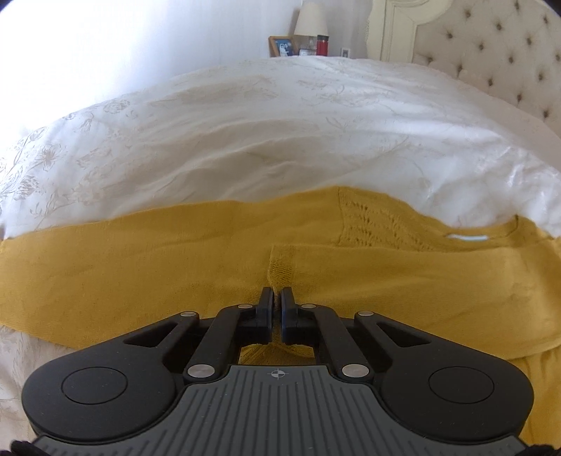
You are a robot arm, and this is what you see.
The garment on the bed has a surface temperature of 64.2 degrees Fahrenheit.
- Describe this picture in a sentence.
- A mustard-yellow garment lies partly folded on a pale bed, with a dark gripper in the foreground and a tufted headboard behind.
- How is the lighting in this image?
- Bright and fairly even
- Depth of the point @ (280, 270) from the viewer, in centimetres?
- ~16.5 centimetres
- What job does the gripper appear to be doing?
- It seems to be folding a piece of clothing on a bed.
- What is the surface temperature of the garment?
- The garment's surface temperature is 64.2 degrees Fahrenheit.
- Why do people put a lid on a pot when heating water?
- A lid traps heat and steam, so the water boils sooner.
